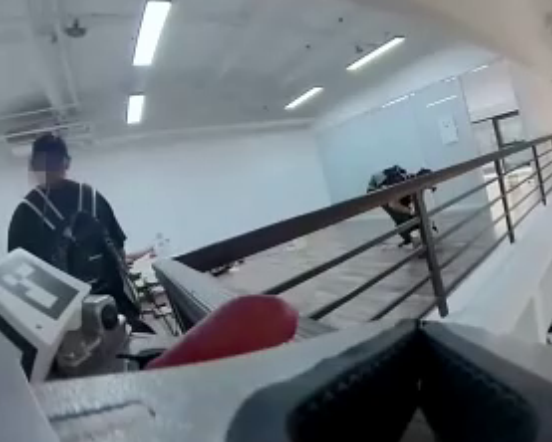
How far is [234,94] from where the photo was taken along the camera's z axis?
21.180 ft

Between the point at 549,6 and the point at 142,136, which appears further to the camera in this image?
the point at 142,136

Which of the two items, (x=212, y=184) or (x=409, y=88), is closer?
(x=409, y=88)

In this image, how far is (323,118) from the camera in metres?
6.50

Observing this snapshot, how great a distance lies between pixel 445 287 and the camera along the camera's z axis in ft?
5.59

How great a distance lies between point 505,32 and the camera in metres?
2.14

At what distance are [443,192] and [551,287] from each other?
2471 millimetres

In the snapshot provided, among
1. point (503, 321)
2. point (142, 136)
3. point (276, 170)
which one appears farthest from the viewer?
point (276, 170)

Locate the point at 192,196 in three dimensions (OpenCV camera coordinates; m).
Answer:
(-1.651, -0.462, 6.387)

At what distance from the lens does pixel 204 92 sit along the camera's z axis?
623.5cm

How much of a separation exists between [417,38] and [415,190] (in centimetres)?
414.8

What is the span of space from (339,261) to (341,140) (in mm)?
5353

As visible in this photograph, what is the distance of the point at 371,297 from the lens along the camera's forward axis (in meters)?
2.86

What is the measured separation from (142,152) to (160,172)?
19.49 inches

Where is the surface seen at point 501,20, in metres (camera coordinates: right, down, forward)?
(2.174, -2.162, 2.106)

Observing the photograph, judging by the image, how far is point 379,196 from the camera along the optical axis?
4.609 ft

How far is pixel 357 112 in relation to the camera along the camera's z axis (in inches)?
224.50

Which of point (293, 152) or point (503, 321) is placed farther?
point (293, 152)

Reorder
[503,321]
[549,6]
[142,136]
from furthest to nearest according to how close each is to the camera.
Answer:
[142,136]
[549,6]
[503,321]

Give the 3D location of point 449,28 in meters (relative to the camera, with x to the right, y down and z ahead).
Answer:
(1.224, -1.527, 1.779)

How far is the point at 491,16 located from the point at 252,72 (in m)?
4.57

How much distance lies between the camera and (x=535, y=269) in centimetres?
190.1

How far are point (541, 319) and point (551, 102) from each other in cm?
441.2
